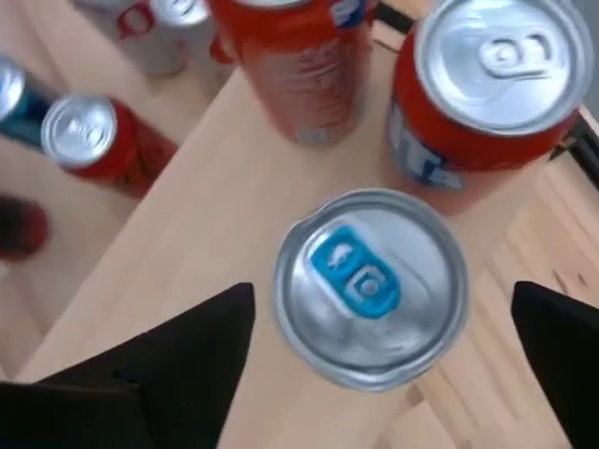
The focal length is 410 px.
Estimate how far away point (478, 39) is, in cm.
12.6
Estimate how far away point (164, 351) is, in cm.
6.7
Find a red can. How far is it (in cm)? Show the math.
Position in the image: (101, 144)
Edge pixels: (82, 176), (128, 108)
Size in the image = sqrt((128 - 82)^2 + (176 - 108)^2) = 82 px
True size: about 5.9 cm
Distance = focal length * true size / size in the image = 410 * 5.9 / 82 = 29.5 cm
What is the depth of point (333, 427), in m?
0.227
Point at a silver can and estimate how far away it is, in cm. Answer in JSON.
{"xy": [201, 41], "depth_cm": 30.2}
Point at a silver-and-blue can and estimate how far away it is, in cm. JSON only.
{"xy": [5, 99], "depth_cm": 27.3}
